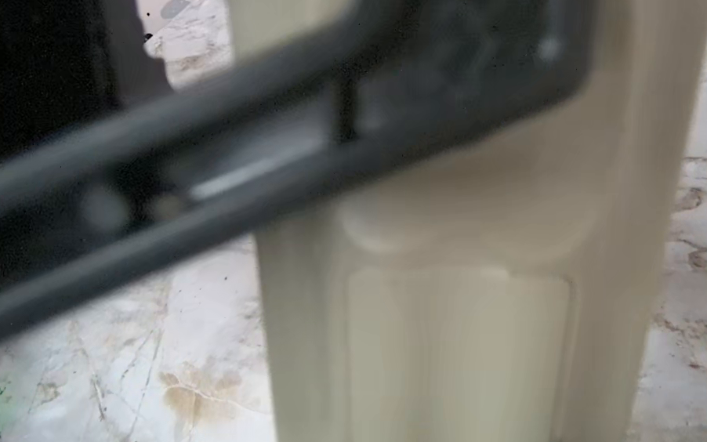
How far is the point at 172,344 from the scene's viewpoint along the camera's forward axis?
0.35 metres

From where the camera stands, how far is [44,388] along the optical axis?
38.4 cm

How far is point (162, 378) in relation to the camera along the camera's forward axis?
344mm

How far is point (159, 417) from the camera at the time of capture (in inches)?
12.99

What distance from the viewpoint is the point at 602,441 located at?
0.194 ft

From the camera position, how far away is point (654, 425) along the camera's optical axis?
209mm

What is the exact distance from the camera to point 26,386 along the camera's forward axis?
0.39 m

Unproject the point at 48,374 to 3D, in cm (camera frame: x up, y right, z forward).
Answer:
(-9.1, -19.0, 38.9)

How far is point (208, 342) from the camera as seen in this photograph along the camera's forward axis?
0.34m

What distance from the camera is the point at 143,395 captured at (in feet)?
1.13
